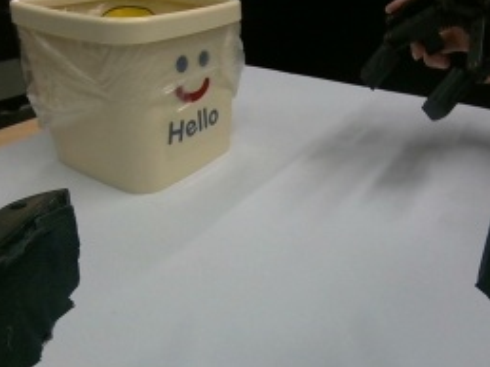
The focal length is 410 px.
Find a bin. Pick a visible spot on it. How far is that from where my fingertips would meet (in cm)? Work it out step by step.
Where the fingertips would meet: pixel (274, 219), depth ≈ 11.4 cm
Bin: pixel (133, 56), depth ≈ 30.4 cm
Forward = object depth - fingertip depth = 30.4 - 11.4 = 19.0 cm
Right of the fingertips ≈ -8.8 cm
Down from the fingertips ≈ -10.8 cm
Total distance = sqrt(forward^2 + right^2 + down^2) = sqrt(19.0^2 + (-8.8)^2 + (-10.8)^2) = 23.6 cm
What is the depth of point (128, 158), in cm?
35.1
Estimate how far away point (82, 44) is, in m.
0.312
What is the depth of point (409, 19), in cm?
37.8
